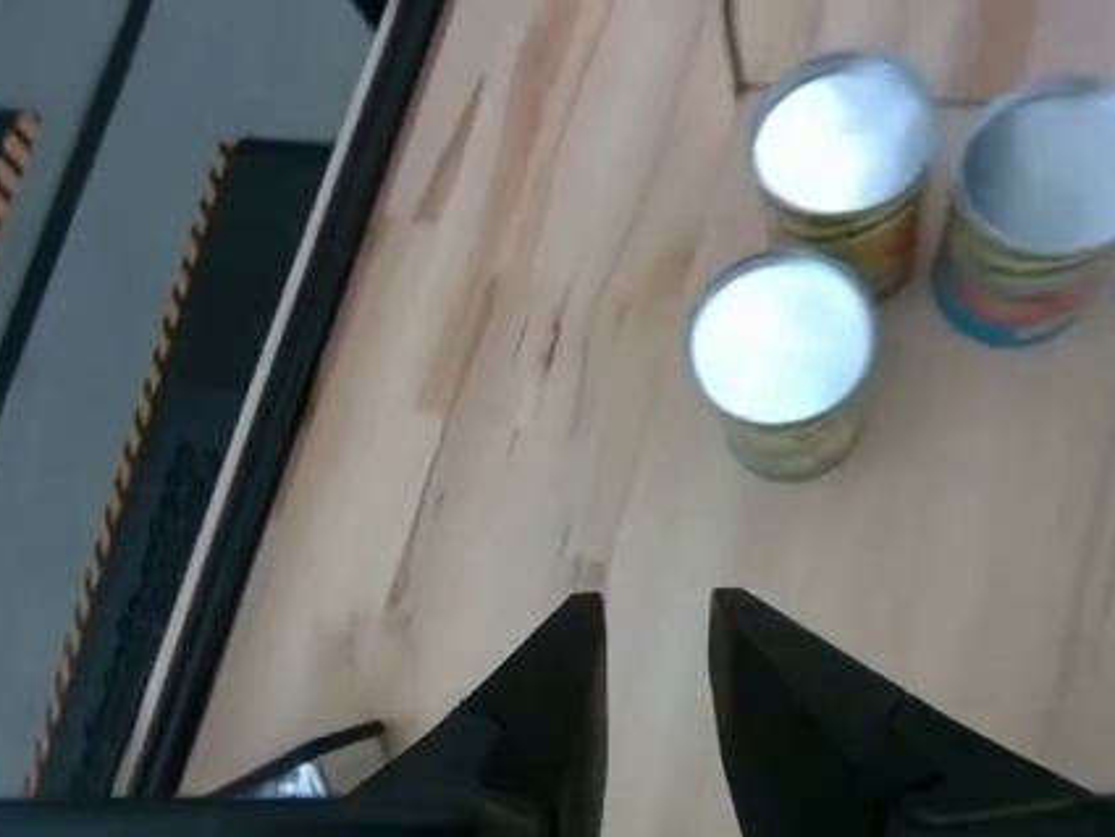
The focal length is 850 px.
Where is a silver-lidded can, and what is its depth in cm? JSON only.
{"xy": [783, 339], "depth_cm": 30.8}
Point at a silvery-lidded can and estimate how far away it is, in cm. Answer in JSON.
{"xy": [1069, 161], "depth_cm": 29.4}
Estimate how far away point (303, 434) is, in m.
0.53
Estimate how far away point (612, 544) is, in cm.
45.6
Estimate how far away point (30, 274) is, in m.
1.84
